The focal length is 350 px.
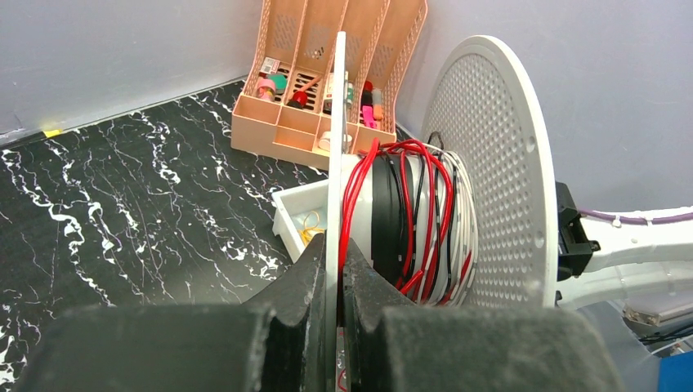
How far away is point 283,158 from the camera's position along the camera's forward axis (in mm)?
734

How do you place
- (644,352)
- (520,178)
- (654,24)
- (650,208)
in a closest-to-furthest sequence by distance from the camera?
1. (520,178)
2. (654,24)
3. (650,208)
4. (644,352)

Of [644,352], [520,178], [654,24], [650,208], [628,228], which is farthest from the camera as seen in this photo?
[644,352]

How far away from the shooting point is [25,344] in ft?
1.45

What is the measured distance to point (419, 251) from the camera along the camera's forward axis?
0.513 ft

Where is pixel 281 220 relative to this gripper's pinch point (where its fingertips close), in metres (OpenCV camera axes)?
(-0.093, 0.017, 0.427)

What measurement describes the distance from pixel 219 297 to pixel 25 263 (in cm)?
27.1

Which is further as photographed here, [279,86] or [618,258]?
[279,86]

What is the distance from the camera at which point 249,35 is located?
0.80m

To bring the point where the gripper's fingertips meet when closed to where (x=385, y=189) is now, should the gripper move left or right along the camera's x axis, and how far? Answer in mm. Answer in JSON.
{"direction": "right", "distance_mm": 23}

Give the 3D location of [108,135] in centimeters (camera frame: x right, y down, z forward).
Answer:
(-43.4, -12.0, 65.5)

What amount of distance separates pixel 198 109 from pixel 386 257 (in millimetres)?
715

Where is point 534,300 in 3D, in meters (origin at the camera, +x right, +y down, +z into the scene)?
(0.058, 0.030, 0.105)

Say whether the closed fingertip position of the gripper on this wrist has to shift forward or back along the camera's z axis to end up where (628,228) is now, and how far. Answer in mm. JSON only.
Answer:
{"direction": "forward", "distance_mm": 255}

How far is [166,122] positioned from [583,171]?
2.741ft

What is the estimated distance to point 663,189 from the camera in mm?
613

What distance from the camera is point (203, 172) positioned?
0.66 metres

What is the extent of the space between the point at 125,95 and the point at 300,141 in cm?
35.6

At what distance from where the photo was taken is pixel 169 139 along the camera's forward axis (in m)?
0.69

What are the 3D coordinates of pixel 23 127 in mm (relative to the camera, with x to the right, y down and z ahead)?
(-549, -124, 604)

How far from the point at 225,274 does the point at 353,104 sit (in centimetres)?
49.3

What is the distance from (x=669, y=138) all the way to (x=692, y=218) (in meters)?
0.26

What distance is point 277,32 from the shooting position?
836 millimetres

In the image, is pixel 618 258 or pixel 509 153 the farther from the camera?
pixel 618 258

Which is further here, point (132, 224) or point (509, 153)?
point (132, 224)

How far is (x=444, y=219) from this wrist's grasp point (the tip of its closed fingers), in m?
0.05

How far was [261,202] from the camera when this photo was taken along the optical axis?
661 millimetres
